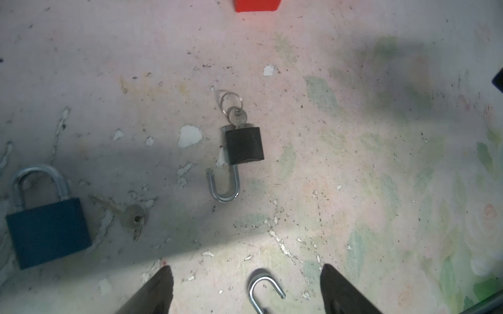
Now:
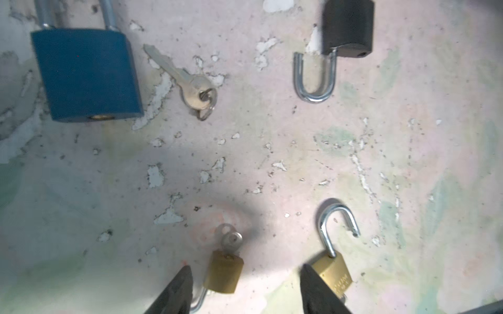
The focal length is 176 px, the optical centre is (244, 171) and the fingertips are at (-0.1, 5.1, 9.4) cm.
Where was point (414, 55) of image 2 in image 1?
[306, 145]
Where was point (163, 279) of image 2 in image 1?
out of view
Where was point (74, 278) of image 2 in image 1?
out of view
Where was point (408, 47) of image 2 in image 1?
[299, 141]
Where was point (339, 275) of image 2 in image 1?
out of view
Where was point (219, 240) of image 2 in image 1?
out of view
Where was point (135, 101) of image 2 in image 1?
[85, 239]
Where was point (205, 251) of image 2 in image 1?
out of view
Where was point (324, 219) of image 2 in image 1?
[250, 290]
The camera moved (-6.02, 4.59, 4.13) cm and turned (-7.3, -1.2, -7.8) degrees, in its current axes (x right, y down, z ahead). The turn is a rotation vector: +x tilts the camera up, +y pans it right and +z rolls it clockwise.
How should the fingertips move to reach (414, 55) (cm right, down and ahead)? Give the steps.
Match in image 1: (306, 145)
Lens distortion: small
Corrected for the turn = (306, 145) rotated by (7.3, 1.2, 7.8) degrees = (316, 131)
Parallax in x = 316 − 414 = -98 px
Pixels from centre = 316 − 244 = 72 px
Depth = (focal length × move right − pixels from centre × move ahead) / parallax = (176 × (-6.02) − 72 × 4.13) / (-98) = (-1059.52 − 297.36) / (-98) = -1356.88 / (-98) = 13.8 cm
Right of the camera ≈ 13.3 cm
Down from the camera ≈ -8.4 cm
Offset = (right, down, depth) − fingertips = (13.3, -8.4, 13.8) − (-0.1, 5.1, 9.4) = (13.4, -13.5, 4.4) cm
Between the fingers? no
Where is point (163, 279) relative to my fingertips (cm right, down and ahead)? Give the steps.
Match in image 1: out of view, so can't triangulate
Depth by eye ≈ 11.0 cm
Right of the camera ≈ -5.1 cm
Down from the camera ≈ 6.3 cm
Offset = (right, down, depth) − fingertips = (-5.1, 6.3, 11.0) − (-0.1, 5.1, 9.4) = (-5.0, 1.2, 1.6) cm
Between the fingers? no
